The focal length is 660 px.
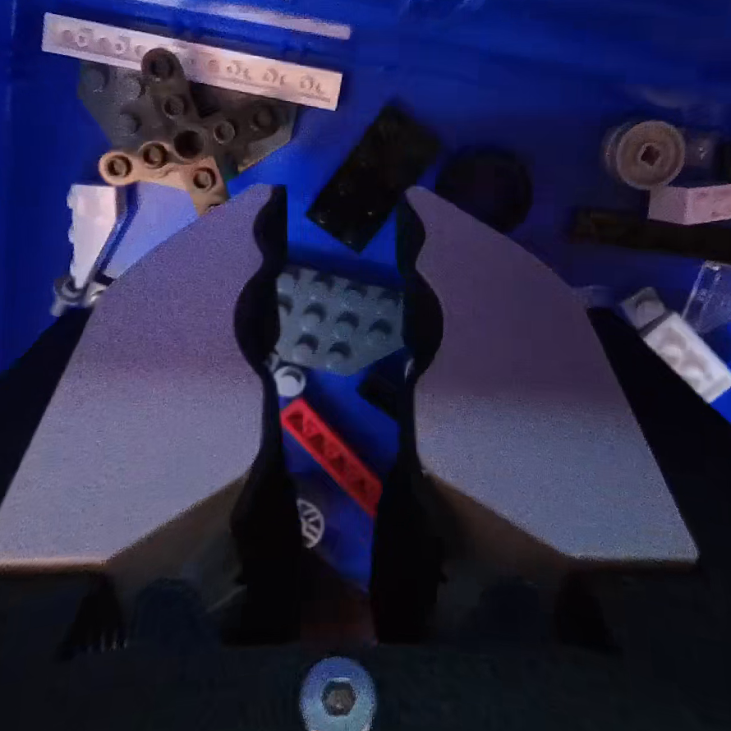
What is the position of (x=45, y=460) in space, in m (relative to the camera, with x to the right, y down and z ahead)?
(-0.035, 0.010, 0.074)

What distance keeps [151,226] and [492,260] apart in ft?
0.284

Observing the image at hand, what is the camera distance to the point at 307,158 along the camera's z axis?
14.5 cm

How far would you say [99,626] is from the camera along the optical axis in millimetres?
66

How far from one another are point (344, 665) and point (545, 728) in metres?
0.015

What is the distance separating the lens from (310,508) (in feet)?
0.565

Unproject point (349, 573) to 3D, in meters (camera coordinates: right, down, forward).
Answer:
(-0.005, 0.053, 0.189)

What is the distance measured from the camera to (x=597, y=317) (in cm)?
9.4

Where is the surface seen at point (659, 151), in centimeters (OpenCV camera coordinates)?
(6.2, -4.6, 13.6)

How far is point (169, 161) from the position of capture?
0.447 ft

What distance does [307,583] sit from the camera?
180mm

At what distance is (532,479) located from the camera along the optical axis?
0.074 m

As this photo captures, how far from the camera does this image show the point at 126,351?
87 millimetres

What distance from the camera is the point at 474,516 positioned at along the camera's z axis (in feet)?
0.235

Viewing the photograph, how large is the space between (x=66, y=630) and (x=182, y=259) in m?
0.056
